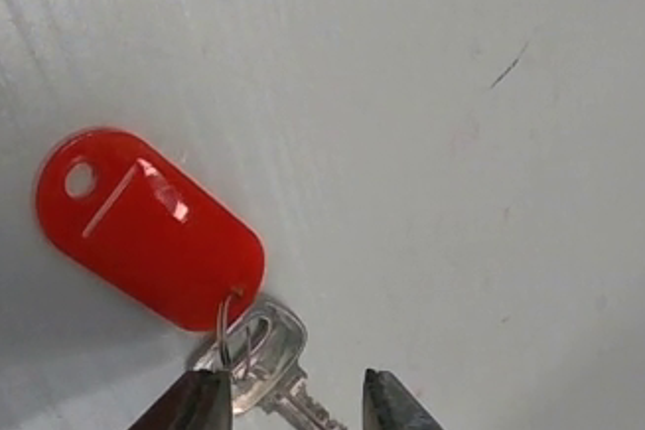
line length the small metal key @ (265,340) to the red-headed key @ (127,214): 4.4 centimetres
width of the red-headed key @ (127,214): 2.2 centimetres
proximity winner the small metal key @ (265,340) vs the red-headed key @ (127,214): the red-headed key
